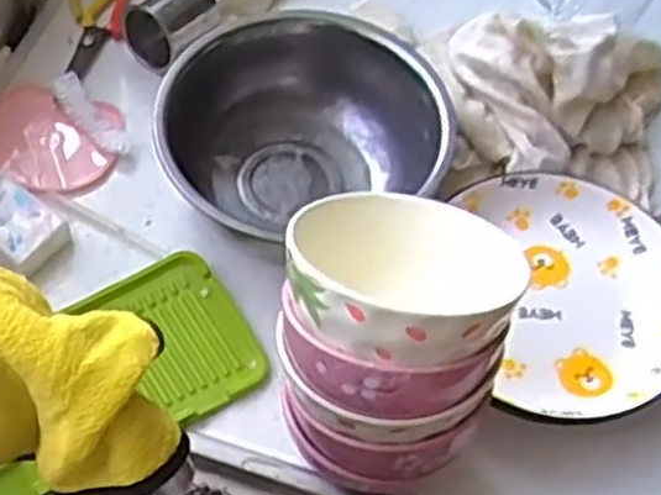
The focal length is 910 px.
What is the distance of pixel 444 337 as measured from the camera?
1.439 ft

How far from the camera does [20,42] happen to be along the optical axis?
0.749 meters

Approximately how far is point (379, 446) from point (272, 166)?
293 millimetres

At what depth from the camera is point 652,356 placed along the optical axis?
643mm

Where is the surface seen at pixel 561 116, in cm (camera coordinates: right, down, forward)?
(15.9, -9.1, 71.9)

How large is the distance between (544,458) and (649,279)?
0.141m

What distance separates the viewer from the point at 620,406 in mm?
607

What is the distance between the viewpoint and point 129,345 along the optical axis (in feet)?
1.181

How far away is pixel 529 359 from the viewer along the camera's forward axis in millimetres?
641

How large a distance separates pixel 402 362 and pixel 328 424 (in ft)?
0.232

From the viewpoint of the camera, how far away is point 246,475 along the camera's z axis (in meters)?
0.580

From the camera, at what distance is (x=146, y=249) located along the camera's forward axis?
665 mm

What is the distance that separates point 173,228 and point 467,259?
0.871 ft

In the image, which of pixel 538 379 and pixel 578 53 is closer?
pixel 538 379

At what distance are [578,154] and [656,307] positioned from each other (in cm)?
14.0

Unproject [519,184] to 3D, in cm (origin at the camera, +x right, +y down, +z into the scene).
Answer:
(12.6, -4.1, 68.5)

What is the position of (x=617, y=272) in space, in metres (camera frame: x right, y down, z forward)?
(0.189, 0.020, 0.681)

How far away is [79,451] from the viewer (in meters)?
0.351

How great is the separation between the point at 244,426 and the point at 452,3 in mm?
427

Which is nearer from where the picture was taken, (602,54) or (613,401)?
(613,401)
